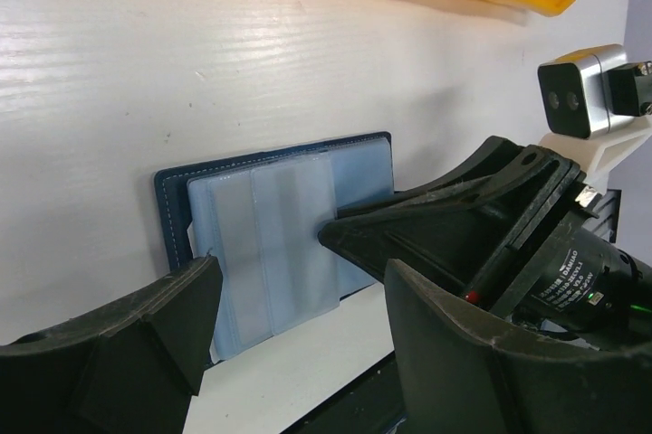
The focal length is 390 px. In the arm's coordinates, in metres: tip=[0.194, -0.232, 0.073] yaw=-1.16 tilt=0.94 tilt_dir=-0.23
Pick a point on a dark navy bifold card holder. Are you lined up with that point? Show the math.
Dark navy bifold card holder: at (261, 198)
Where the gripper would land if lowered vertically: (228, 237)
Error right in the picture ≈ 0.018 m
Error up in the picture ≈ 0.019 m
Picture right, in the arm's axes = (cos(yaw), sin(yaw)) = (cos(-1.16), sin(-1.16)) = (0.399, -0.917)
Picture up, in the arm's axes = (-sin(yaw), cos(yaw)) = (0.917, 0.399)
Move = error right × picture right + error up × picture up = 0.018 × (0.399, -0.917) + 0.019 × (0.917, 0.399) = (0.025, -0.009) m
Target = tip + move = (0.194, -0.232) + (0.025, -0.009) = (0.219, -0.241) m
Length of the move = √(0.025² + (-0.009)²) = 0.027 m
Lined up (within 0.02 m)? 0.027 ≥ 0.02, so no
